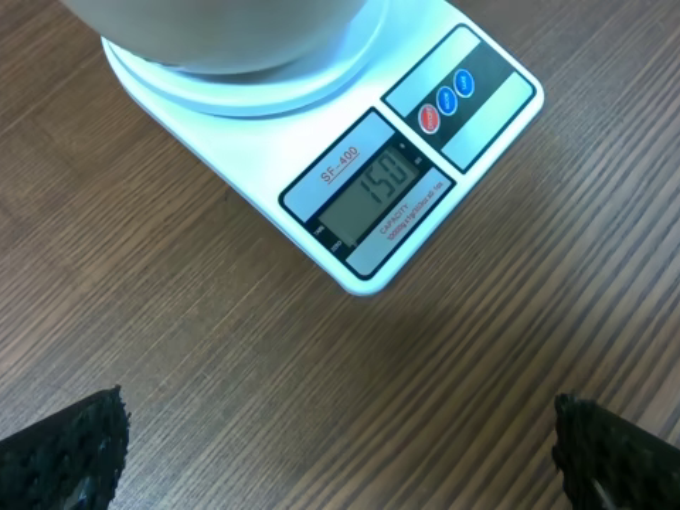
(1) If I drew a straight line from the point at (64, 156) to the point at (95, 456), how long would it be? Report lengths in inches. Leave out the unit.
Solution: 8
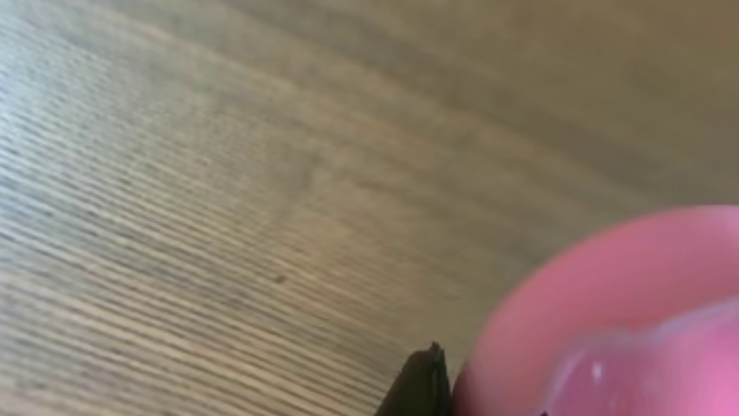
(2) If I drew a straight line from the point at (9, 118) to the point at (242, 335), how long would it be? Report lengths in inches. Leave out the unit.
Solution: 3
